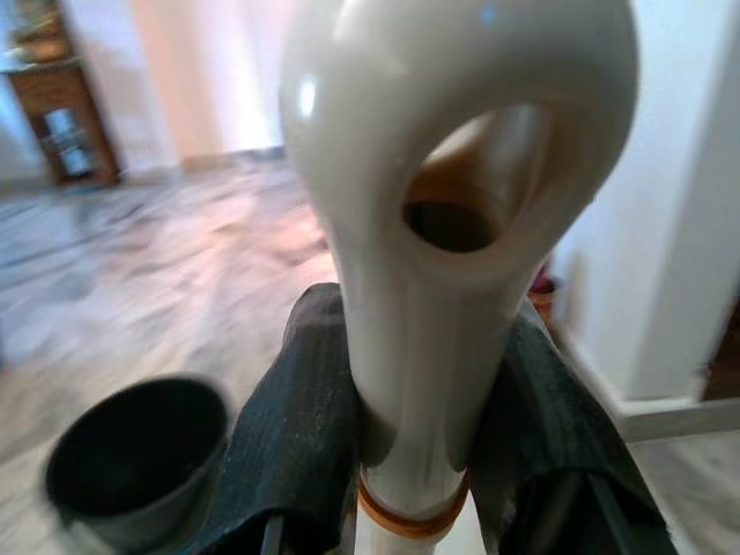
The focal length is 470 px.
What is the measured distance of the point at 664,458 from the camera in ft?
2.989

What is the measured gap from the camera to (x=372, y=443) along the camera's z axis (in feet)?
0.235

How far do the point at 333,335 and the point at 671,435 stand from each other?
1102 mm

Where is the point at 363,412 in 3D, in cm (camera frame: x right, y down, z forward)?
(-0.1, 2.0, 6.9)

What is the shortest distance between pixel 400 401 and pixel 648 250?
2.896 ft

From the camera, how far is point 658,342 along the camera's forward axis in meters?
0.838

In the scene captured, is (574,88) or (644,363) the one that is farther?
(644,363)

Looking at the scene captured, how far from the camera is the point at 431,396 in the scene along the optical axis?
0.202 feet

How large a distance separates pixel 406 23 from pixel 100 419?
0.929 meters

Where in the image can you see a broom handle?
[444,220]

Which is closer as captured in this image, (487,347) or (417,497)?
(487,347)

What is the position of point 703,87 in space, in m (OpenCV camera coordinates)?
(0.459, -0.262, 0.657)

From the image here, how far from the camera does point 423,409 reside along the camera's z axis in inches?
2.48

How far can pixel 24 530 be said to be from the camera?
0.908m

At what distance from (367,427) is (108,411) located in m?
0.896

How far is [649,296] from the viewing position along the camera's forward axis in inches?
31.99

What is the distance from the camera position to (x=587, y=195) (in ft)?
0.204

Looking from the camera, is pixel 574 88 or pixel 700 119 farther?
pixel 700 119
